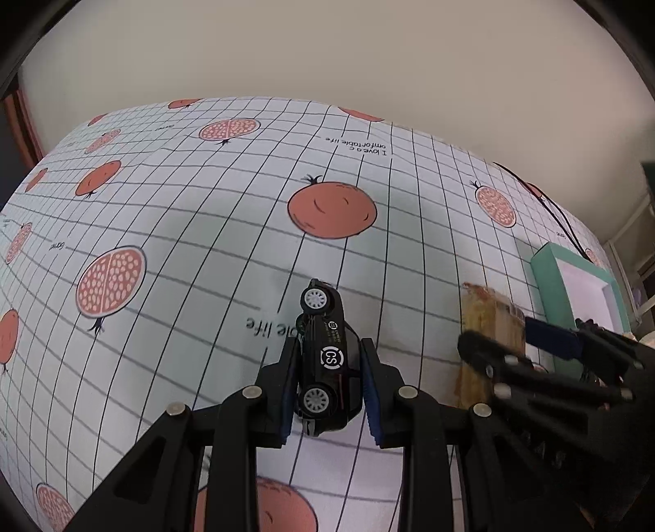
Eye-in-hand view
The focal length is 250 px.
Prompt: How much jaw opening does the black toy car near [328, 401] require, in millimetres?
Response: About 25 millimetres.

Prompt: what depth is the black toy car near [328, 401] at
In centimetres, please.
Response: It's 8.9 centimetres away.

